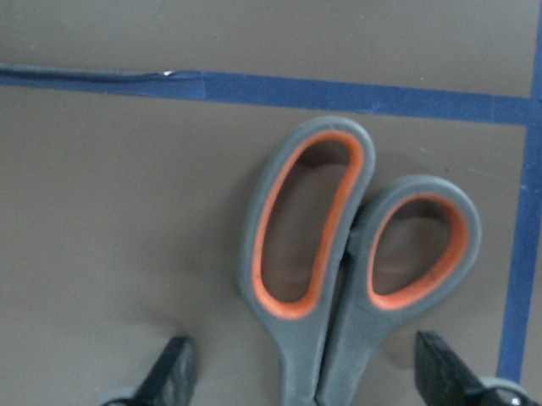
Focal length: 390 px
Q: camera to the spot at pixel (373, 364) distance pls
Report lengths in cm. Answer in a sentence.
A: In camera coordinates, the spot at pixel (373, 364) has a depth of 14.6 cm.
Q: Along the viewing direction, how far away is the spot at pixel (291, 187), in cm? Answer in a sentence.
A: The spot at pixel (291, 187) appears at a camera distance of 13.8 cm.
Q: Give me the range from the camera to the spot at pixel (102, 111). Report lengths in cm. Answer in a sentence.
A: In camera coordinates, the spot at pixel (102, 111) has a depth of 13.1 cm.
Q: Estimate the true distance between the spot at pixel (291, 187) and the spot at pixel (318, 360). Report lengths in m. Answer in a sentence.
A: The real-world distance between the spot at pixel (291, 187) and the spot at pixel (318, 360) is approximately 0.063 m.
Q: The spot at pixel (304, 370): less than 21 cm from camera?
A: yep
